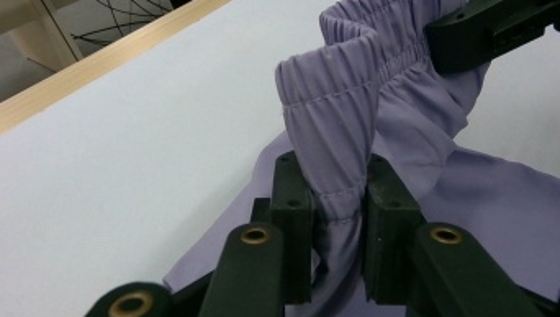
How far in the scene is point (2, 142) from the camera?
0.317m

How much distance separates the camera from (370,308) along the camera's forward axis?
0.181 meters

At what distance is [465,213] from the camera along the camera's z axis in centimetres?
21.0

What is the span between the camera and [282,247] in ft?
0.220

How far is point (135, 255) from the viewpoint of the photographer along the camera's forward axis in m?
0.223

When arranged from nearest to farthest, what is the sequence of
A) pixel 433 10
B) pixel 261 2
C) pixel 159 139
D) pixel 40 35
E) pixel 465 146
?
1. pixel 433 10
2. pixel 465 146
3. pixel 159 139
4. pixel 261 2
5. pixel 40 35

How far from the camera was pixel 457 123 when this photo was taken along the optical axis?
148 mm

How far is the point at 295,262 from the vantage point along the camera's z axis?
7.9 centimetres

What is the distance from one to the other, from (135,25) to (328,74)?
2160 millimetres

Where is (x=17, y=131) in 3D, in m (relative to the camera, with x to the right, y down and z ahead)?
(-0.233, -0.024, 0.326)

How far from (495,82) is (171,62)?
0.316 meters

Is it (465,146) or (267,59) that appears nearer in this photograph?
(465,146)

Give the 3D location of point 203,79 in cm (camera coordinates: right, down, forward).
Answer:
(-7.4, -7.8, 35.2)

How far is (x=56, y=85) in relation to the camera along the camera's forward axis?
0.416 m

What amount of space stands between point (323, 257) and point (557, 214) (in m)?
0.188

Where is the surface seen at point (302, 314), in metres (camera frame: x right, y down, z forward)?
(0.006, 0.042, 0.095)

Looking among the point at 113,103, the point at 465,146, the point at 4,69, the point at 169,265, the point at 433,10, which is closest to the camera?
the point at 433,10

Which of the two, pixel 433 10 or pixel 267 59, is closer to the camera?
pixel 433 10

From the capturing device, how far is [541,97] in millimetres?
278

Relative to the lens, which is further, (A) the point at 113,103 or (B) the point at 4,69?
(B) the point at 4,69

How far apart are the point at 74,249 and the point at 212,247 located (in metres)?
0.092

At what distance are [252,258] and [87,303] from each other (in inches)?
7.31

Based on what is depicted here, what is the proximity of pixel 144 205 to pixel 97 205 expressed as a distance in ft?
0.115
